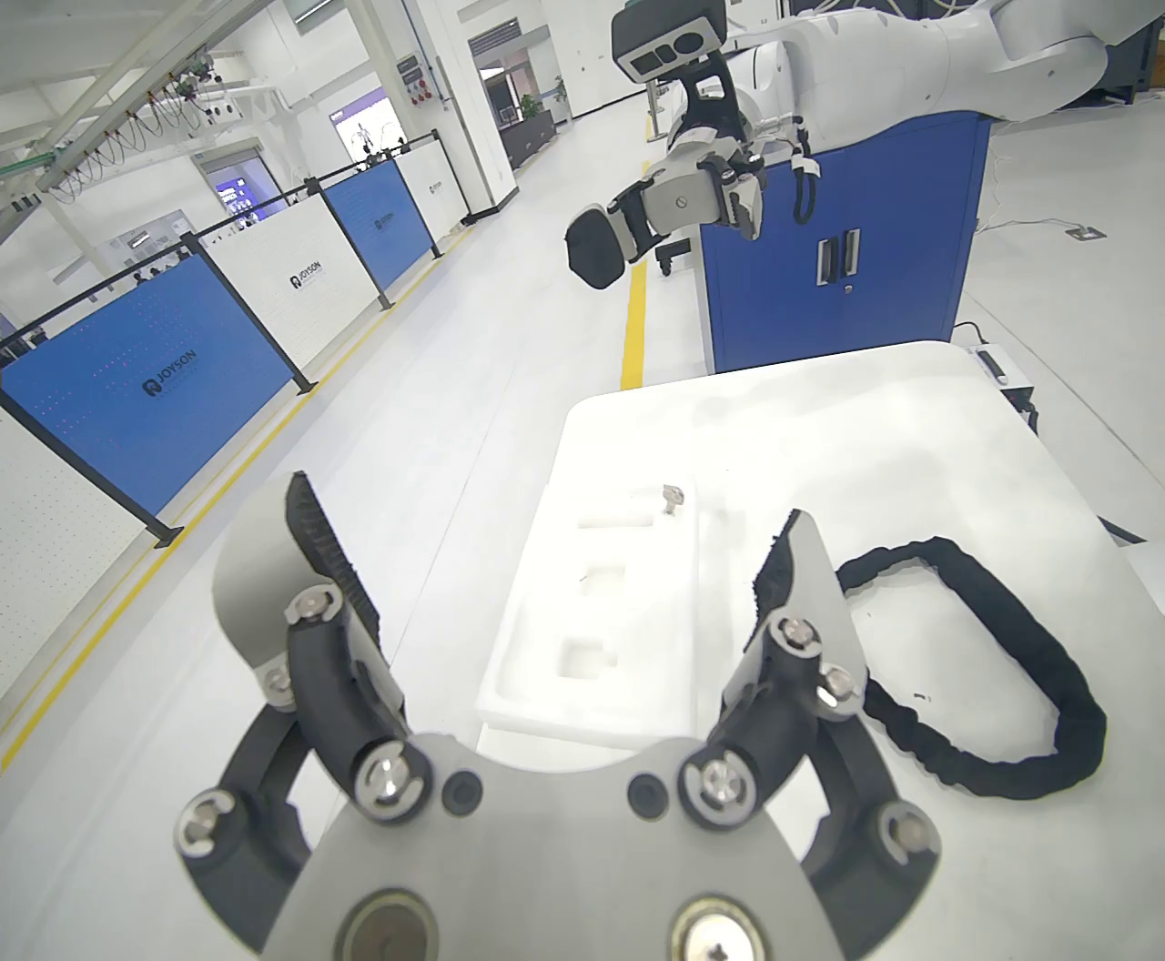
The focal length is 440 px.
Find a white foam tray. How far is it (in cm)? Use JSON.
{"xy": [592, 655], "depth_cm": 42.1}
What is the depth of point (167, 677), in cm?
154.5
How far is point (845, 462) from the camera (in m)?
0.53
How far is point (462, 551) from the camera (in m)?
1.51
